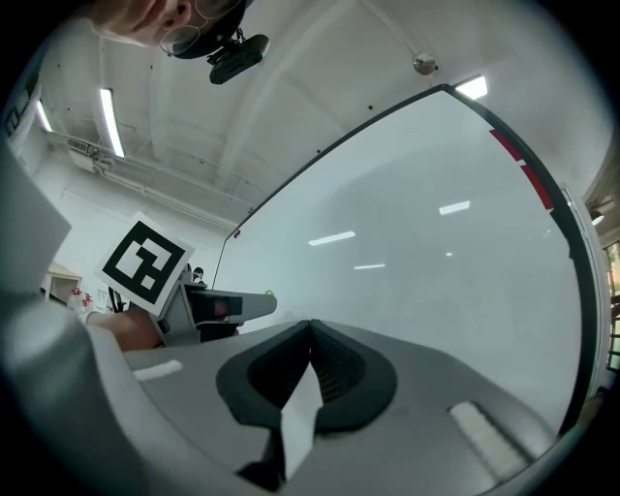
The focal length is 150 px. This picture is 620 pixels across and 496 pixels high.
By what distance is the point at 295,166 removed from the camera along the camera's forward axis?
8.146 feet

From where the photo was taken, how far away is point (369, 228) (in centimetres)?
17.3

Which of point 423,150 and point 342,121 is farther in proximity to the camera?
point 342,121

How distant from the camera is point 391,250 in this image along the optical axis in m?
0.144

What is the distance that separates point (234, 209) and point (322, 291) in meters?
3.317

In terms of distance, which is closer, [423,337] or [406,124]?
[423,337]

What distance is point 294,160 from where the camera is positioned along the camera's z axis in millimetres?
2373

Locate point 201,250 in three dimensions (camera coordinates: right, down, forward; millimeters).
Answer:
(-2238, 62, 2597)

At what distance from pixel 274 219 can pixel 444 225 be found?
368 mm

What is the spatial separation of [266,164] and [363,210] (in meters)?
2.863

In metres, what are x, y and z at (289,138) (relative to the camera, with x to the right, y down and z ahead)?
(-0.331, -1.732, 1.986)

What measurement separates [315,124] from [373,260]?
7.927 feet

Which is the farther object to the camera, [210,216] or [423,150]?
[210,216]

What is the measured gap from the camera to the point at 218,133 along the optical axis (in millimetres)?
1831

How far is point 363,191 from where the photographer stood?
19.7 cm

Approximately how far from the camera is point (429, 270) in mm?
111

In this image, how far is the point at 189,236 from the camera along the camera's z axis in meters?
2.486

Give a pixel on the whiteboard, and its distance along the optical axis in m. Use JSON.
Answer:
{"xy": [435, 262], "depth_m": 0.109}
